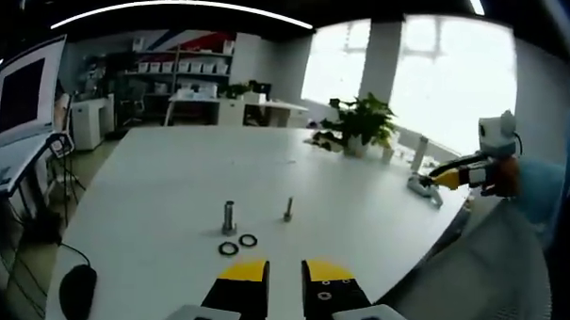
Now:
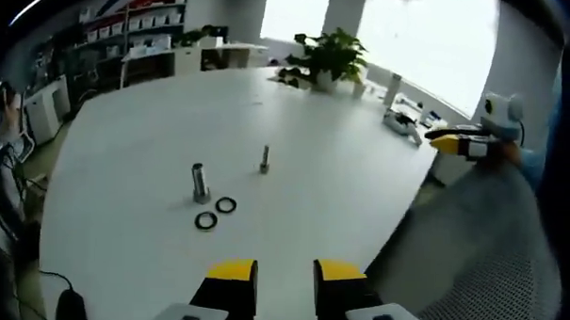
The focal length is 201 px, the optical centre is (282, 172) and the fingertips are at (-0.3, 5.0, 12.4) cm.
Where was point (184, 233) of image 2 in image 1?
[206, 257]
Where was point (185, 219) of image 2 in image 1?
[209, 245]
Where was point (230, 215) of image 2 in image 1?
[250, 248]
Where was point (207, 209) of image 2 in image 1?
[231, 240]
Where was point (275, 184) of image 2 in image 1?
[298, 232]
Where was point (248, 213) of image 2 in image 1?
[267, 249]
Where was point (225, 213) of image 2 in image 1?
[247, 246]
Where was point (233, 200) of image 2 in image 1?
[255, 237]
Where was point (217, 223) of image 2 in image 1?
[238, 252]
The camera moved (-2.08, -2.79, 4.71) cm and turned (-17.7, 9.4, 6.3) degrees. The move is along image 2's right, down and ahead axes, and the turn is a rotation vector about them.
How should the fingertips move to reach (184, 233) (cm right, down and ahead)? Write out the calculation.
Same point in image 1: (206, 257)
Lens distortion: too large to triangulate
Estimated depth ≈ 25.8 cm
Right of the camera ≈ -14.4 cm
Down from the camera ≈ 9.0 cm
From the fingertips = (right, down, depth) - fingertips = (-14.4, 9.0, 25.8) - (-0.3, 5.0, 12.4) = (-14.1, 4.0, 13.4) cm
Between the fingers? no
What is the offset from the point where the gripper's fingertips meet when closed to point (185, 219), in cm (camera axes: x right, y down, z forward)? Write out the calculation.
Same point in image 1: (209, 245)
Lens distortion: too large to triangulate
Estimated depth ≈ 27.7 cm
Right of the camera ≈ -15.0 cm
Down from the camera ≈ 7.3 cm
From the fingertips = (right, down, depth) - fingertips = (-15.0, 7.3, 27.7) - (-0.3, 5.0, 12.4) = (-14.7, 2.3, 15.3) cm
Between the fingers? no
